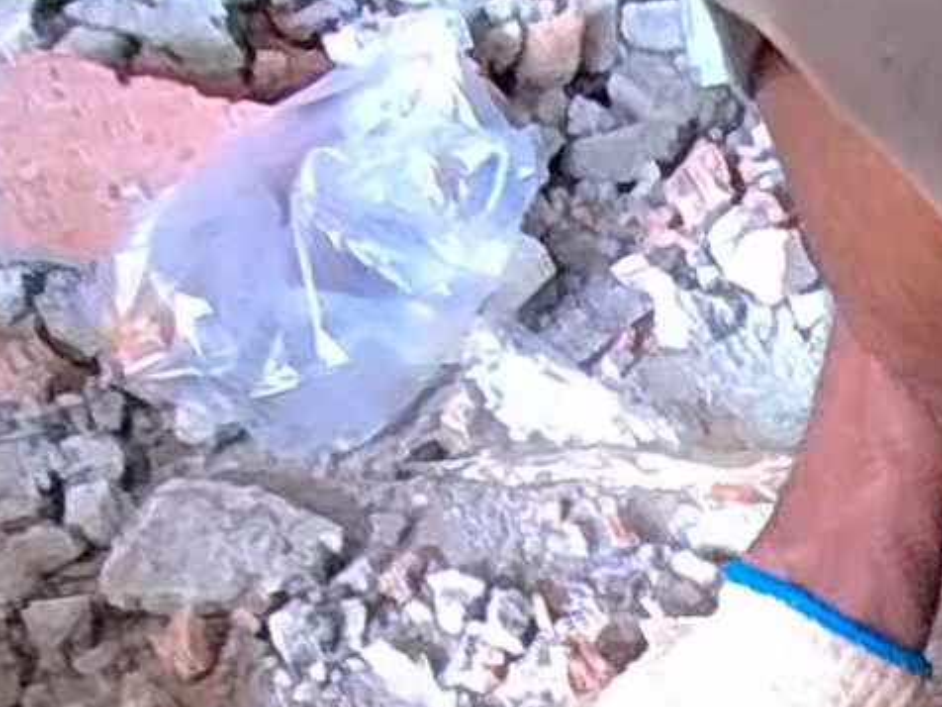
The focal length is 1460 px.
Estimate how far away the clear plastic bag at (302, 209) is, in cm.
74.9
